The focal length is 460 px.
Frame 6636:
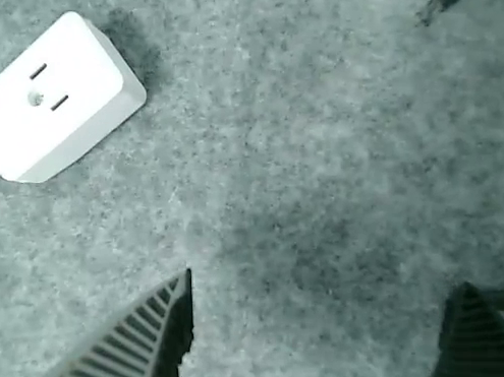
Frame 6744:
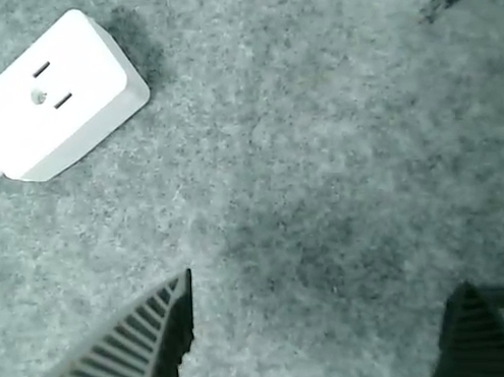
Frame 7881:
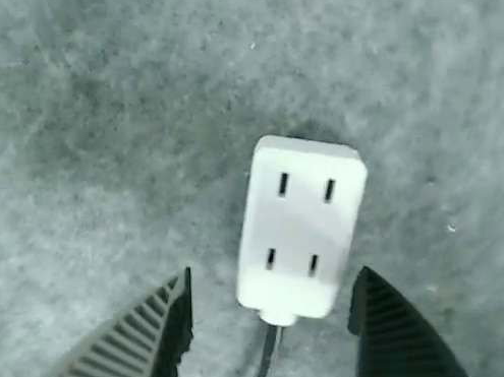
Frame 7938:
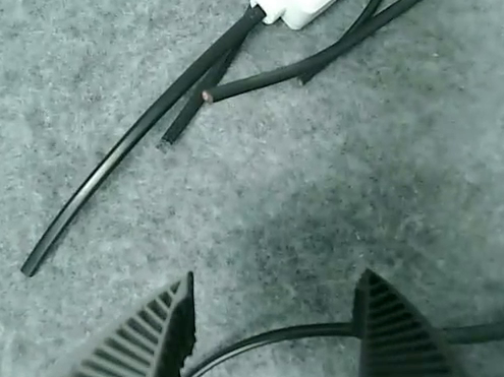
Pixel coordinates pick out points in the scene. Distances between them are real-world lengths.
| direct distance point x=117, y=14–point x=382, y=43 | 8.5cm |
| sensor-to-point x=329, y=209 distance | 14.0cm |
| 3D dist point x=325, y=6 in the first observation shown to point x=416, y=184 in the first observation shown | 5.0cm |
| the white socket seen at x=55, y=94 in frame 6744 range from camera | 10.8cm |
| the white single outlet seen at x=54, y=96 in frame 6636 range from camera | 10.8cm |
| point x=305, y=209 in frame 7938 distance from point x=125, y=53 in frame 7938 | 7.7cm |
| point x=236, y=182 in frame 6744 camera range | 12.1cm |
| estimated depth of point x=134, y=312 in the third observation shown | 9.9cm |
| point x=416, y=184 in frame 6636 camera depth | 11.7cm |
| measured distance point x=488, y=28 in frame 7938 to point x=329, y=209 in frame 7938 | 7.3cm |
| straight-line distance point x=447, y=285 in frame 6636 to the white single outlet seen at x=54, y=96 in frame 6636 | 10.5cm |
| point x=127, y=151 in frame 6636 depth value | 12.3cm |
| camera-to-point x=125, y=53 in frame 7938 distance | 15.0cm |
